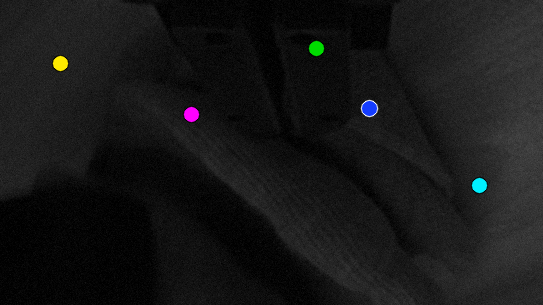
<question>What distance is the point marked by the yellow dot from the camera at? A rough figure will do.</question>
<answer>Approximately 6 inches.</answer>
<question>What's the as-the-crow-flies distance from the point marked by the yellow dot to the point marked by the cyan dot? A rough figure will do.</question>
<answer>Approximately 4 inches.</answer>
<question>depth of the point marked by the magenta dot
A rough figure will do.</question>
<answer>Approximately 4 inches.</answer>
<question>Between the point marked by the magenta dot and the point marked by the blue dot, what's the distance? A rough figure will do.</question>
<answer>Approximately 1 inch.</answer>
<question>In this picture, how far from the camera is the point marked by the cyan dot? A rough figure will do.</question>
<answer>Approximately 5 inches.</answer>
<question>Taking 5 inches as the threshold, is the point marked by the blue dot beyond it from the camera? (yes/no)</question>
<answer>No.</answer>
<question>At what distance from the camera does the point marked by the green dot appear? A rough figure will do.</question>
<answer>Approximately 3 inches.</answer>
